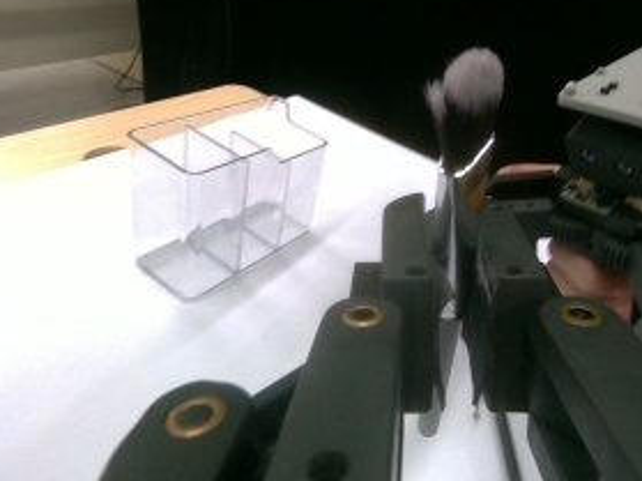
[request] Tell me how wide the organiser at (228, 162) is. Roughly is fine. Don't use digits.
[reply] Thirteen centimetres
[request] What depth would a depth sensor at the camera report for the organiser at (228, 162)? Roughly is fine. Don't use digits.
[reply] Thirty centimetres
